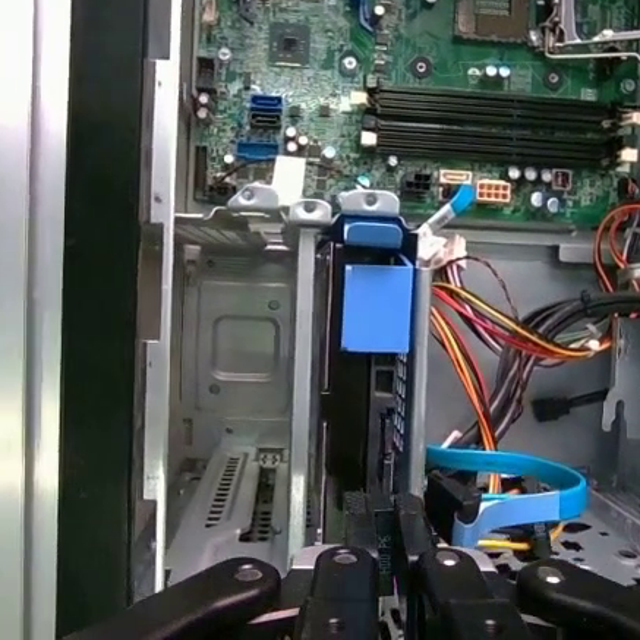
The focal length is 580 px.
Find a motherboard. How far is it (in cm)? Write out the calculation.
Pixel: (382, 62)
Opposite edges: (196, 73), (638, 82)
Span in the image = sqrt((638 - 196)^2 + (82 - 73)^2) = 442 px
Real span: about 24.1 cm
Depth = focal length * real span / span in the image = 580 * 24.1 / 442 = 31.6 cm
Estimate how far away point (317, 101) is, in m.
0.308
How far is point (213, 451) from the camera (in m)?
0.320
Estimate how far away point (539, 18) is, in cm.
31.7
